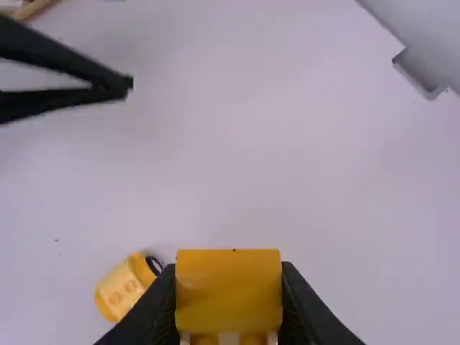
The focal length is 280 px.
Is the yellow block located at column 228, row 288 within a radius of 2.6 centimetres around the gripper fingertips? Return a boolean.
True

